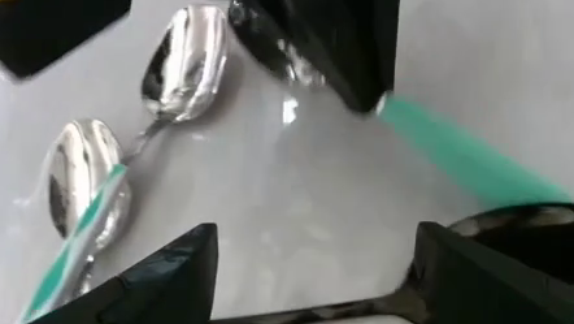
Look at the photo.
> How far is the fingertip position from the black-handled spoon at (562, 240)?
a) 23 mm
b) 71 mm
c) 40 mm
d) 124 mm
b) 71 mm
